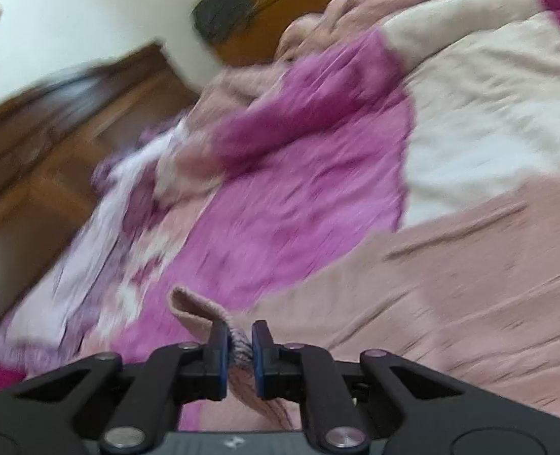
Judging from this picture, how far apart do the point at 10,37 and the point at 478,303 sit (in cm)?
182.7

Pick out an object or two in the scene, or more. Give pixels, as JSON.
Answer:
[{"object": "sleeve cuff", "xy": [197, 313]}]

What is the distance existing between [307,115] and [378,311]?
0.415 metres

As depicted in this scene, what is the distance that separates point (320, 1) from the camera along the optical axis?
6.251 ft

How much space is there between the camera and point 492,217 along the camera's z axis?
0.278 m

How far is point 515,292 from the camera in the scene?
0.731ft

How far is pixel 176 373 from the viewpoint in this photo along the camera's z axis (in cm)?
8.1

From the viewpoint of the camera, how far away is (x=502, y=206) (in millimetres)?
280

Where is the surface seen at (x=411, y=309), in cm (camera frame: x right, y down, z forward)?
(9.5, 5.7, 25.4)

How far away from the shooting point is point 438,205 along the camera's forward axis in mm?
343

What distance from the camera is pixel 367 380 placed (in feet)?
0.277

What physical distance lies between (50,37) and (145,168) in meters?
1.147

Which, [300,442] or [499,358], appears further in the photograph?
[499,358]

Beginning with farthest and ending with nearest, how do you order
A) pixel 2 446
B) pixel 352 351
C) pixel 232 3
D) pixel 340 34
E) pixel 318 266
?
pixel 232 3, pixel 340 34, pixel 318 266, pixel 352 351, pixel 2 446

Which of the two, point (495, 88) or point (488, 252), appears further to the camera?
point (495, 88)

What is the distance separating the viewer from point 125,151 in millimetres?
1397

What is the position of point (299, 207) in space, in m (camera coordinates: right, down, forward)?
(0.027, -0.027, 0.509)

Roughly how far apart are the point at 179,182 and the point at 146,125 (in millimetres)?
897
